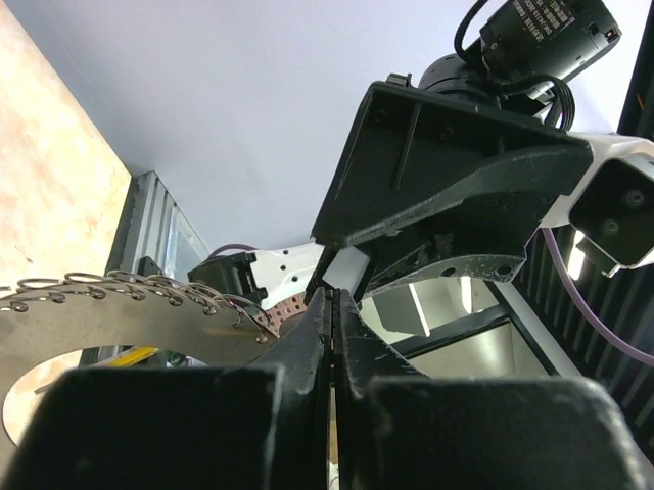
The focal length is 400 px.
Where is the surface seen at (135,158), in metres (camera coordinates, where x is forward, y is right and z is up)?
(0.680, -0.337, 0.149)

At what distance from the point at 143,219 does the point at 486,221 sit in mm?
541

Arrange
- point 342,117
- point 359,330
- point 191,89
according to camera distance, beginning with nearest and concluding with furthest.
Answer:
point 359,330 < point 191,89 < point 342,117

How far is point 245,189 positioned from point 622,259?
66.8cm

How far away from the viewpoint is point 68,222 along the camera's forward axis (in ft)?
1.40

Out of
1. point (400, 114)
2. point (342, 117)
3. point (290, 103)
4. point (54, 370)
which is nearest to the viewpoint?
point (400, 114)

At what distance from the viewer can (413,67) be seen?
0.70 m

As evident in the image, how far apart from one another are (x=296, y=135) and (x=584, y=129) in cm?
62.9

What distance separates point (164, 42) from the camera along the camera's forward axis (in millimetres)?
581

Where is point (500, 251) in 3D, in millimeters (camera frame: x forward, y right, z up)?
(205, 86, -3)

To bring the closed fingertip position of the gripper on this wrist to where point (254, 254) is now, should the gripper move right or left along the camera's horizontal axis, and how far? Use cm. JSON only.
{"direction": "left", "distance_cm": 9.4}

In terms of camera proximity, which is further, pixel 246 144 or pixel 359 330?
pixel 246 144

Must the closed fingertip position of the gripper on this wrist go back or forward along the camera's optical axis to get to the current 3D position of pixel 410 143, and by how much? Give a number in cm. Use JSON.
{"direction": "forward", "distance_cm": 2.3}

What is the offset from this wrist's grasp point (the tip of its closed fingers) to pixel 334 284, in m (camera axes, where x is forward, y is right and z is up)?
(0.026, 0.000, 0.002)

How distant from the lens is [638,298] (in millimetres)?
2881

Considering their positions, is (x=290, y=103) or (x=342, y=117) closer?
(x=290, y=103)

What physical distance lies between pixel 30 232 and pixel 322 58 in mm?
489

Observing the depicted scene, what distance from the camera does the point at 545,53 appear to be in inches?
7.89

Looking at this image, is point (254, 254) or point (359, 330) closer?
point (359, 330)

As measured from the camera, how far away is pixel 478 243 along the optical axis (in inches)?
8.09

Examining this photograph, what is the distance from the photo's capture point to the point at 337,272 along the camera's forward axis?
7.05 inches

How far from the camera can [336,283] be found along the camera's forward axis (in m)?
0.18

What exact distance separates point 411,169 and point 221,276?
0.35m

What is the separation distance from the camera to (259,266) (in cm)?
47.8

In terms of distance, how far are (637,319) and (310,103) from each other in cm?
329.7

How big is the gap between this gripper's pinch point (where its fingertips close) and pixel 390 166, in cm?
5.8

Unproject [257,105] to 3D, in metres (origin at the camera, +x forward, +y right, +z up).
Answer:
(0.675, -0.128, 0.238)
